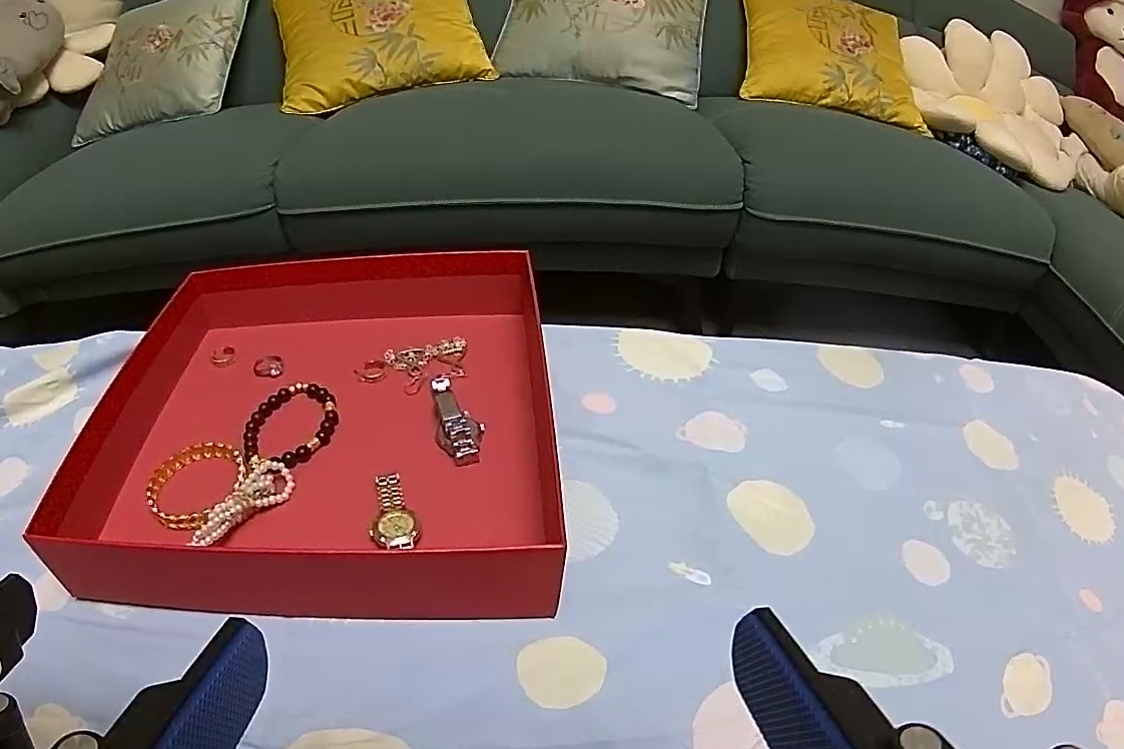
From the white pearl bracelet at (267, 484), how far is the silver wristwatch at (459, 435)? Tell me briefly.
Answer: Around 10.0 centimetres.
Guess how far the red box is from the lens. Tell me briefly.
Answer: 27.7 centimetres from the camera.
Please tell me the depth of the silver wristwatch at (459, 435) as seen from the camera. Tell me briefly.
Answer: 31.1 centimetres or so.
